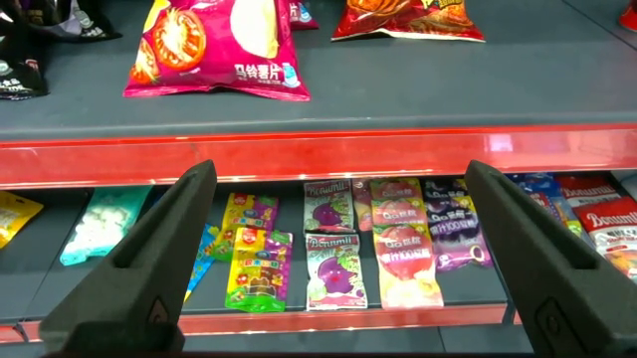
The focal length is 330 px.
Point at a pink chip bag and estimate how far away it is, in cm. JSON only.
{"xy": [215, 44], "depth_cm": 26.1}
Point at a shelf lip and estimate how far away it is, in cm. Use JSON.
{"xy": [293, 155], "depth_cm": 26.5}
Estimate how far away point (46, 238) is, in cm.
64.0
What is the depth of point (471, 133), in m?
0.263
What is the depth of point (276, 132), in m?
0.263
